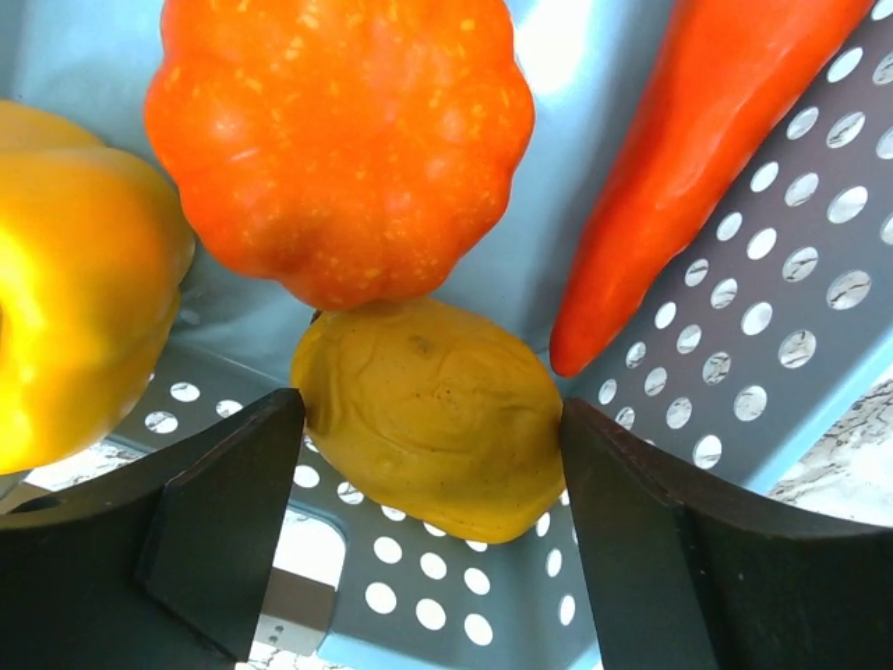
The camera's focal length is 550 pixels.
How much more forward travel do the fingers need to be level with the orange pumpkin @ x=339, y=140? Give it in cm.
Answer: The orange pumpkin @ x=339, y=140 is 1.6cm ahead.
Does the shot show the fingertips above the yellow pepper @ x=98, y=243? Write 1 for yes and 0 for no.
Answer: 0.
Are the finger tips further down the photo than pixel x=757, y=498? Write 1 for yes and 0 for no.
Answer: 0.
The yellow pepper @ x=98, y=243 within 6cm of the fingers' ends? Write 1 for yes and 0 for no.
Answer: 0
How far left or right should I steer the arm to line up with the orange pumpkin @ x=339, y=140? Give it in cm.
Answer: Looks like 1.5cm to the left.
